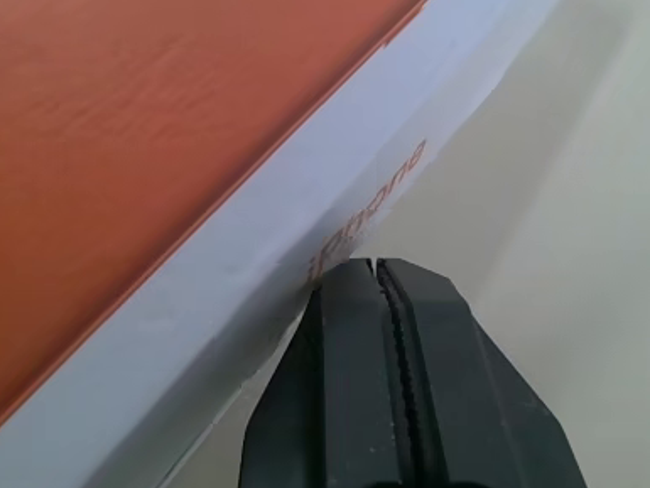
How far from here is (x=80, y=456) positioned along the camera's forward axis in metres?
0.065

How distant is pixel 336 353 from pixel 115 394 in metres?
0.023

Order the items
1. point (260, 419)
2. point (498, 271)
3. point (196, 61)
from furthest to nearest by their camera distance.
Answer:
point (498, 271) → point (196, 61) → point (260, 419)

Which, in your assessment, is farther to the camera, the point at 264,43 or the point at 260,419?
the point at 264,43

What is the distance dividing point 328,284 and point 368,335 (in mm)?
13

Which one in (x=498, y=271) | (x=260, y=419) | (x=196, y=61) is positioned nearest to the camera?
(x=260, y=419)

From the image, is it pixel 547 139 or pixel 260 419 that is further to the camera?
pixel 547 139

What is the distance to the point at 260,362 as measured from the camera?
0.314 feet

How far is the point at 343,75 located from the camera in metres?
0.090

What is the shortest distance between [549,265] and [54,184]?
9.5 centimetres

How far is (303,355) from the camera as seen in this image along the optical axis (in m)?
0.074

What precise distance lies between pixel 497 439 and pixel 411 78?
0.050m

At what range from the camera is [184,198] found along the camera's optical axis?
8.0 centimetres

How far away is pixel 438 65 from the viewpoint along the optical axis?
0.092m

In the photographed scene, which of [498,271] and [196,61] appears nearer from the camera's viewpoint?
[196,61]

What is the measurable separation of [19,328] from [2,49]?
4.0 cm

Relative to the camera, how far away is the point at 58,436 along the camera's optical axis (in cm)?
6.5

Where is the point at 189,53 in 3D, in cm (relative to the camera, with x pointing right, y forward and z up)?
(-1.8, 9.0, 2.6)

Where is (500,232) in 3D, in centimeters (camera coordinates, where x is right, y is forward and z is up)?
(3.5, 13.5, 0.2)

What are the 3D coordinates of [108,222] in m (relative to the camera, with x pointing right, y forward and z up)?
(-0.025, 0.078, 0.003)

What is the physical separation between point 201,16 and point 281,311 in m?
0.043

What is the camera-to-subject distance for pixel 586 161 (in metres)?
0.147

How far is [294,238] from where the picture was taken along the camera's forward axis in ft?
0.257
